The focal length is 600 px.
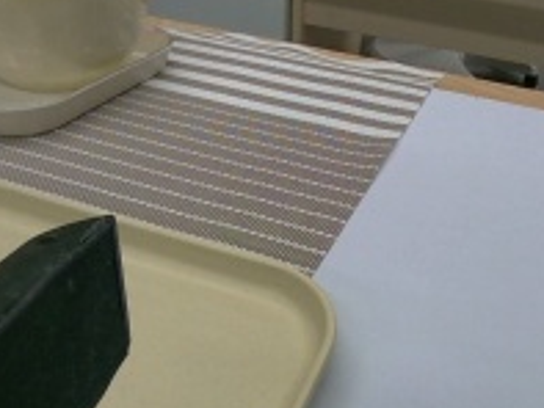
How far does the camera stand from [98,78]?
14.47 inches

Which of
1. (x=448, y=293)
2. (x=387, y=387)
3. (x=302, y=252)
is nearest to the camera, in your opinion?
(x=387, y=387)

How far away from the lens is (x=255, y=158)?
0.31m

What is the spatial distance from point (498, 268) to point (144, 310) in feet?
0.46

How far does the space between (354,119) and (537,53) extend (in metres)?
1.15

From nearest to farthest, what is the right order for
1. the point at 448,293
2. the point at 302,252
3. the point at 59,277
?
the point at 59,277 < the point at 448,293 < the point at 302,252

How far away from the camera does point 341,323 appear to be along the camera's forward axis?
8.37 inches

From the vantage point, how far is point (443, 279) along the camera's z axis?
23.3 centimetres

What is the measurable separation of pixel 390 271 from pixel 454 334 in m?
0.04

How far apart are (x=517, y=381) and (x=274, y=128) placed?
20.1 centimetres

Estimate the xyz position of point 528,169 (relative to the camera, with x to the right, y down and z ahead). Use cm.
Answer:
(13.9, -1.9, 30.9)

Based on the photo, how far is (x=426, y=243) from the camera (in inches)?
9.95

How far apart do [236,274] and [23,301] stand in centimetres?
15.5

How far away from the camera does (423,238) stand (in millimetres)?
255

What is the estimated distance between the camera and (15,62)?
13.57 inches

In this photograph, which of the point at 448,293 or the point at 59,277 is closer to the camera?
the point at 59,277

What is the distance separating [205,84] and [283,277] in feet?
0.69

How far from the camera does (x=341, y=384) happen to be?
0.622 feet

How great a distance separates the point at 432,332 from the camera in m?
0.21

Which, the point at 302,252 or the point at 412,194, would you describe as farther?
the point at 412,194

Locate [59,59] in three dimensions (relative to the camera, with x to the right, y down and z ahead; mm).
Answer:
(-115, -80, 346)

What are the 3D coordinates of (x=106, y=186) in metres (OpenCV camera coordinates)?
(-0.074, -0.008, 0.287)

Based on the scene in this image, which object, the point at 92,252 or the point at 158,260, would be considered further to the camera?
the point at 158,260
